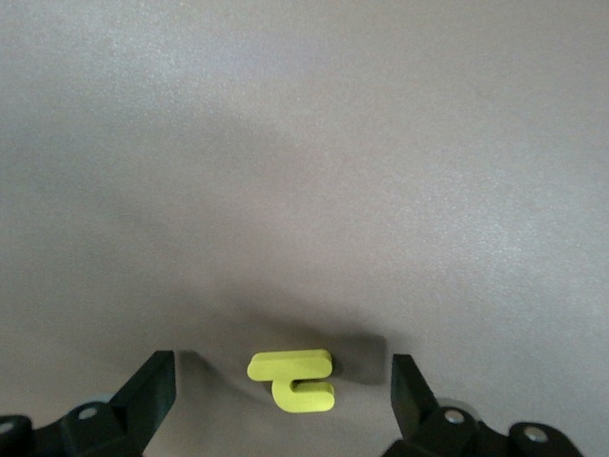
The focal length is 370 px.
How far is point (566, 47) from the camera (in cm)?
13.7
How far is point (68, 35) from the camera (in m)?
0.137
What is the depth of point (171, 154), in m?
0.142
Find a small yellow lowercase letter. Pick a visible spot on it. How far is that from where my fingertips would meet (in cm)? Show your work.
Where the fingertips would meet: at (284, 372), depth ≈ 16.4 cm
Small yellow lowercase letter: at (293, 379), depth ≈ 14.6 cm
Ahead = object depth - fingertip depth = 14.6 - 16.4 = -1.8 cm
Right of the fingertips ≈ 0.5 cm
Down from the fingertips ≈ -0.4 cm
Total distance = √(ahead² + right² + down²) = √((-1.8)² + 0.5² + (-0.4)²) = 1.9 cm
